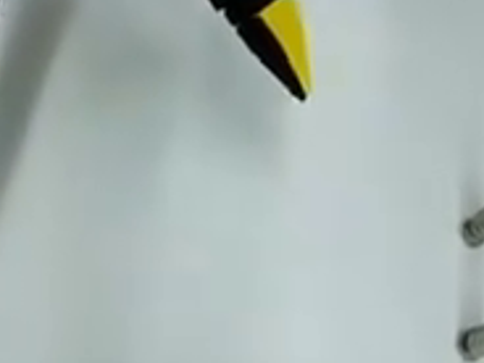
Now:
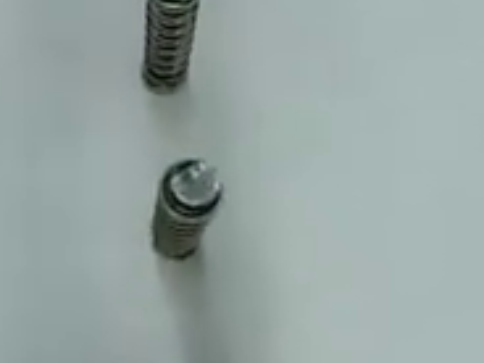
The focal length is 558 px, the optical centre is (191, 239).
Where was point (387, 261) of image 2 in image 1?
out of view
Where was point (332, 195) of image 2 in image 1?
out of view
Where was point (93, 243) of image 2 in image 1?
[420, 340]
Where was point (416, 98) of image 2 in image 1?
out of view
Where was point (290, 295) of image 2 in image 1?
out of view
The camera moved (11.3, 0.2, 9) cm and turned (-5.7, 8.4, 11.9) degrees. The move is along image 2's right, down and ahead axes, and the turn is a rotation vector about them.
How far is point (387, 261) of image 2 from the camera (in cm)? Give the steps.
Same point in image 1: out of view, so can't triangulate
Depth by eye ≈ 19.4 cm
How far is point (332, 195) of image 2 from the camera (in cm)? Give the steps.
Same point in image 1: out of view, so can't triangulate
Depth by eye ≈ 19.7 cm
